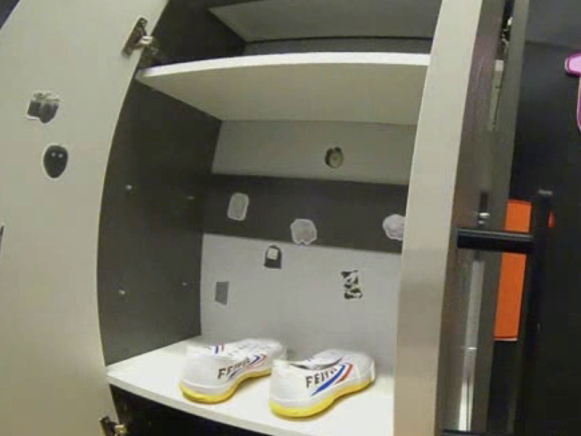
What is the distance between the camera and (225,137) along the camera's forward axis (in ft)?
2.496

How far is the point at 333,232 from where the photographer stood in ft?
2.208

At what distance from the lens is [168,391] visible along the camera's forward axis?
51.9 cm

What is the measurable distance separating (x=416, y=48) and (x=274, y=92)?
264mm

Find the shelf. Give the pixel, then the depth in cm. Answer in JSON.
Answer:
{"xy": [343, 421], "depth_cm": 45.9}

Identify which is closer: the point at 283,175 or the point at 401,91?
the point at 401,91

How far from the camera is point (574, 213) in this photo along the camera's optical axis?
2.259 ft

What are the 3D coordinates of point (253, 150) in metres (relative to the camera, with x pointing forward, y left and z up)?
(0.735, 0.070, 0.126)

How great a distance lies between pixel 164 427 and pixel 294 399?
0.478 meters

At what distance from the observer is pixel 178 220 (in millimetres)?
706

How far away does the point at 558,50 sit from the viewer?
729mm

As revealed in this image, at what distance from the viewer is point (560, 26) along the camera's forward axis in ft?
2.407

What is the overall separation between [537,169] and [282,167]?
488 mm

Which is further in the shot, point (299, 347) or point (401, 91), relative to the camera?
point (299, 347)

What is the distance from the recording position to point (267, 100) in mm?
621

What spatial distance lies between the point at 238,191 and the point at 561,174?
0.611 metres

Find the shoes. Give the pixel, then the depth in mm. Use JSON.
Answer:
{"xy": [277, 379], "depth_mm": 473}

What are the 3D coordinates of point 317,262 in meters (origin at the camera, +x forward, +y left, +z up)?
(0.682, -0.042, -0.079)
